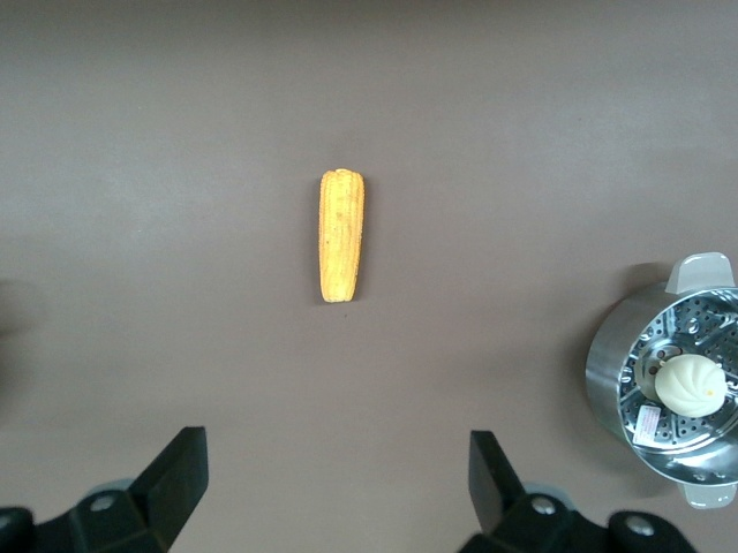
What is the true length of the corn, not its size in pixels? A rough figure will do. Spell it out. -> fifteen centimetres
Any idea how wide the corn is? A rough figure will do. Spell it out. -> five centimetres
